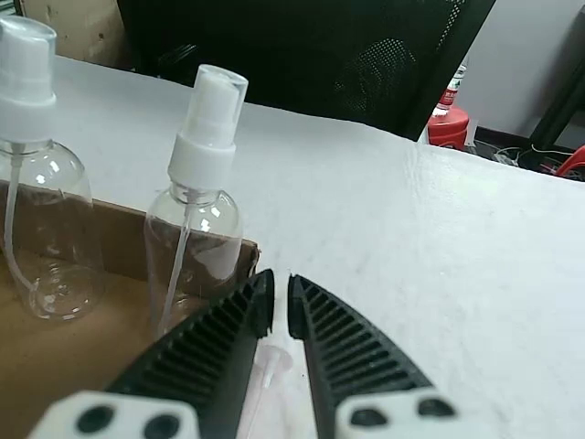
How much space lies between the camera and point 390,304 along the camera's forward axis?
27.5 cm

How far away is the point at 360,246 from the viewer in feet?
1.019

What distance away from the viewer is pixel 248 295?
0.129 meters

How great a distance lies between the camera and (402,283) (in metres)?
0.290

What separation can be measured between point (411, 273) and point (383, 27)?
1.023ft

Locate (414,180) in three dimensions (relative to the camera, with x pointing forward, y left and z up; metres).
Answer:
(0.390, -0.107, 0.037)

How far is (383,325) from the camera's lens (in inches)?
10.28

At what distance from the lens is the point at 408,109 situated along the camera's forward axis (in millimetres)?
546

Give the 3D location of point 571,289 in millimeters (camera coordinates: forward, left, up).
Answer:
(319, -209, -54)

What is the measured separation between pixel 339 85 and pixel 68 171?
0.422 m

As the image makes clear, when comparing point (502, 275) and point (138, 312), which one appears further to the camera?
point (502, 275)

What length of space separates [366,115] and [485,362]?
1.263ft

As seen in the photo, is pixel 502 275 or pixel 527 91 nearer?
pixel 502 275

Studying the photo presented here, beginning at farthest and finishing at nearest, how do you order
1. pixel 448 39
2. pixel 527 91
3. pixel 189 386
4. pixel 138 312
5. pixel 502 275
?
pixel 527 91
pixel 448 39
pixel 502 275
pixel 138 312
pixel 189 386

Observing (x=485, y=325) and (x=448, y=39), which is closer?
(x=485, y=325)

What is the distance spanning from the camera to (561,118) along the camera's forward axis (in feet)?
5.846

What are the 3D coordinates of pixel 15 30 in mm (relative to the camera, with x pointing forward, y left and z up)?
(137, 96, 64)

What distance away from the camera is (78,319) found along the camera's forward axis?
0.222 m

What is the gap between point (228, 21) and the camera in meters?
0.508

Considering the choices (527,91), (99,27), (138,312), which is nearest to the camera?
(138,312)

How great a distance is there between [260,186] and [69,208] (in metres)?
0.175

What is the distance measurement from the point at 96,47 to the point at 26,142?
4.283ft

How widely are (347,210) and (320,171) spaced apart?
54 mm
